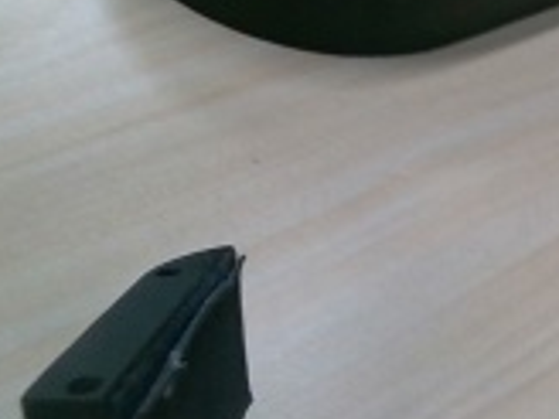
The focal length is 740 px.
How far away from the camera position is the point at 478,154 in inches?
8.22

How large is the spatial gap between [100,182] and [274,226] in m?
0.042

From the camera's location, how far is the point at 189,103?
0.204 meters

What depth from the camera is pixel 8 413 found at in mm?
150

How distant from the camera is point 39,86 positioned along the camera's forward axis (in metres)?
0.201

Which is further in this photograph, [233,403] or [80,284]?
[80,284]

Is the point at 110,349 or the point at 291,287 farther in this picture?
the point at 291,287

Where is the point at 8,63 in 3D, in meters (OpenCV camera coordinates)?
(-0.066, -0.037, 0.204)

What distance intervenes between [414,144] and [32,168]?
0.097m

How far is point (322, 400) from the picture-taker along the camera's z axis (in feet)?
0.519

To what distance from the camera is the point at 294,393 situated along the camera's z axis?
0.159 meters

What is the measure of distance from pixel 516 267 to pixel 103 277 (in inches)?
3.94

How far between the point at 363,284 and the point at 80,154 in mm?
75

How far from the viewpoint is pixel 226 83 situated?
211 mm

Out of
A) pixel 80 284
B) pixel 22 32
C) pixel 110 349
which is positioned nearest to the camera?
pixel 110 349

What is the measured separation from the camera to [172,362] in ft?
0.257

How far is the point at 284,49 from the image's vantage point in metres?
0.222

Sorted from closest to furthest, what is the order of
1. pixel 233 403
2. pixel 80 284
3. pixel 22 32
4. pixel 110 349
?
pixel 110 349
pixel 233 403
pixel 80 284
pixel 22 32

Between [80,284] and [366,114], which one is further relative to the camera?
[366,114]

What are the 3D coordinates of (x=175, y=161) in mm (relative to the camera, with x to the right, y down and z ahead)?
(-24, -12, 192)

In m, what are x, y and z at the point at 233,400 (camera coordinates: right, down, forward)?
(-0.005, 0.025, 0.097)

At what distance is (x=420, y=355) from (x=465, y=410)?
16 millimetres

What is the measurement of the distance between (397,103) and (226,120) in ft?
0.165
